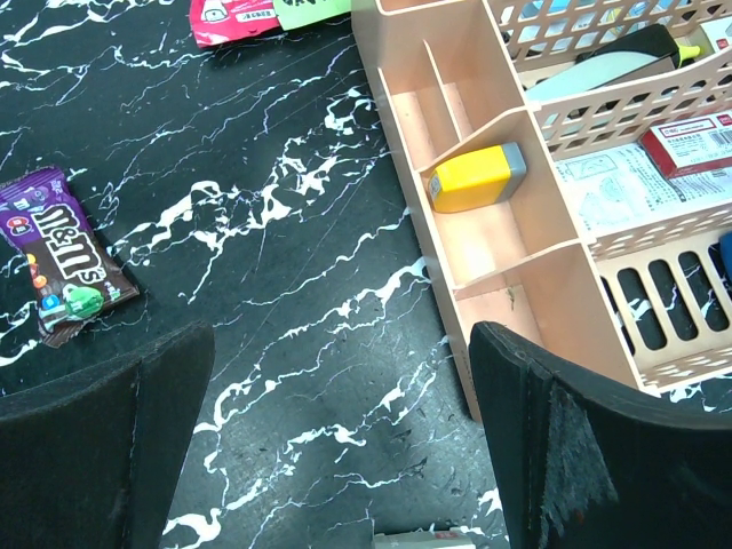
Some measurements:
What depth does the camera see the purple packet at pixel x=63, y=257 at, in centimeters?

28.2 cm

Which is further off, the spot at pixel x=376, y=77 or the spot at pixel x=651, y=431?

the spot at pixel x=376, y=77

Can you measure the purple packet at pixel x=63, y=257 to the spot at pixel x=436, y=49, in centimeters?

27.6 cm

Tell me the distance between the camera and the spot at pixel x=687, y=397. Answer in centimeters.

29.4 cm

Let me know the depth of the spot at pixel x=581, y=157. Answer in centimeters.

32.4 cm

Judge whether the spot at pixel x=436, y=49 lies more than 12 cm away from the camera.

yes

